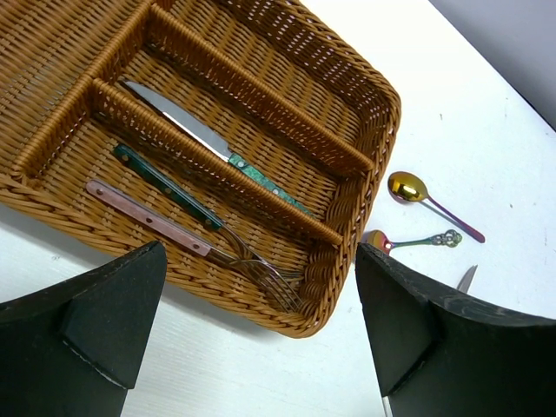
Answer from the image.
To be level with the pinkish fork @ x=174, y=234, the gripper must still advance 91 mm.
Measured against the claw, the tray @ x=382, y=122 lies right.
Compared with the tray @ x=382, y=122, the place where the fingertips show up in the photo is lower.
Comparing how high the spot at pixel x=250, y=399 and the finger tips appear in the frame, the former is lower.
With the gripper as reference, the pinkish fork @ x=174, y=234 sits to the left.
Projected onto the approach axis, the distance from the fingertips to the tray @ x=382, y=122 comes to 245 mm.
